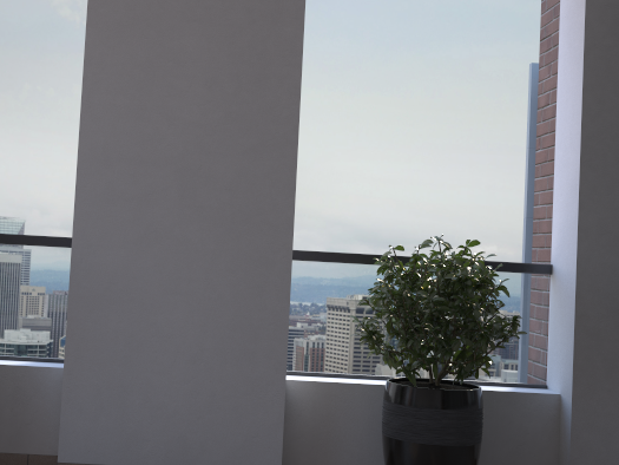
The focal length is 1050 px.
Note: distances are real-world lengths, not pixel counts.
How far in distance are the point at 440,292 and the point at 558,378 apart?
3.09ft

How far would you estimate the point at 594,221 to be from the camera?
193 inches

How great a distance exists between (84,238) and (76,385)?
0.65 m

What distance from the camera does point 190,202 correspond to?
4717mm

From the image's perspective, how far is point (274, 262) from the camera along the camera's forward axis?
4.75 m

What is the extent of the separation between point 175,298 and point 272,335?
0.47 m

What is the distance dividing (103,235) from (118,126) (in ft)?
1.63

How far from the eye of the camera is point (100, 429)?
15.3 feet

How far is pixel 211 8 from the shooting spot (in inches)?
187

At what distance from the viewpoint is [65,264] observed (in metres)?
4.99

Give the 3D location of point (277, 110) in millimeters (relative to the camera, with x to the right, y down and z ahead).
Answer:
(-147, -559, 4766)

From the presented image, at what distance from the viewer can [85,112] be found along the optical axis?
4676 mm

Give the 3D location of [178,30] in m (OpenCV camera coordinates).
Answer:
(-0.60, -0.93, 4.73)

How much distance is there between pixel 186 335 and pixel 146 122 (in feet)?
3.23

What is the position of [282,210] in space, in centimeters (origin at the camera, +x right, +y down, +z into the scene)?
(-13, -10, 476)

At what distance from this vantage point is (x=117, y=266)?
468 cm

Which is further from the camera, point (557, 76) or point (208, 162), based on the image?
point (557, 76)

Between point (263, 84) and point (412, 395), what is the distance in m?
1.53

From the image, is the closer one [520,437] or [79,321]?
[79,321]

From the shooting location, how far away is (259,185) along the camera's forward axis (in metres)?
4.75
